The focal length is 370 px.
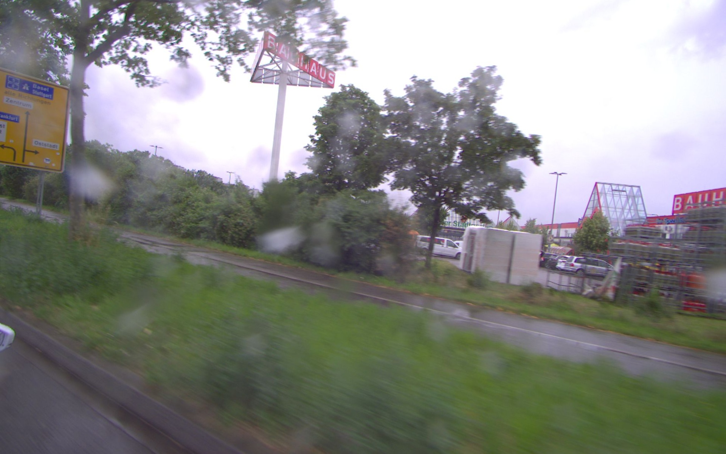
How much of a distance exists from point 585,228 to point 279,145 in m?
35.3

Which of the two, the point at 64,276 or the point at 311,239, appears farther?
the point at 311,239

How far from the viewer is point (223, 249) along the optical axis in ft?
48.0

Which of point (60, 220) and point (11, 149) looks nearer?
point (11, 149)

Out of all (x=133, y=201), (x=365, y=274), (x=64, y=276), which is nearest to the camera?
(x=64, y=276)

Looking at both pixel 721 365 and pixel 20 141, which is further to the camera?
pixel 20 141

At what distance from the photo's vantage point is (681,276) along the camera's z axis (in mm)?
14478

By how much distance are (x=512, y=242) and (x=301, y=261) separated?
10340 millimetres

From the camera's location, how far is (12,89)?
12.9m

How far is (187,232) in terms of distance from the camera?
16787 millimetres

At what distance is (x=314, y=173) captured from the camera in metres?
22.9

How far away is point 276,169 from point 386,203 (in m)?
33.7

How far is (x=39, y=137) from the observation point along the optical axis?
13541mm

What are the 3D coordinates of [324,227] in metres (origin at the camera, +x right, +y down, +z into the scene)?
(-1.40, -0.33, 13.14)

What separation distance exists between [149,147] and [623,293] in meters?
19.5

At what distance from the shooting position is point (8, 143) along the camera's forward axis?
510 inches

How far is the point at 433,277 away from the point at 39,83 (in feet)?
50.4

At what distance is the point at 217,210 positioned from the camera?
16918 millimetres

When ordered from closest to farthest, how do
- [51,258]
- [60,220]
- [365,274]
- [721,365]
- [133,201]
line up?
[51,258] → [721,365] → [365,274] → [60,220] → [133,201]

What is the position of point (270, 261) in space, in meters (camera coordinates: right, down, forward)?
(-3.36, 0.83, 13.32)

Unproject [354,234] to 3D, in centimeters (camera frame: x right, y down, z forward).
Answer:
(-33, -9, 1182)

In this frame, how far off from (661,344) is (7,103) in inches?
791

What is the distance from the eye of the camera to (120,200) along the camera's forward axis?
69.6 ft
